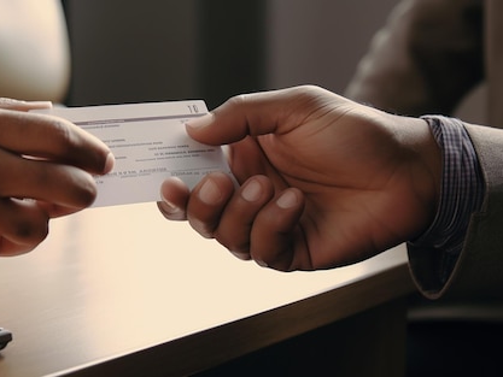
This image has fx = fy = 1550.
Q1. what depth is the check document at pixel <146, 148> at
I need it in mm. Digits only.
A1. 987

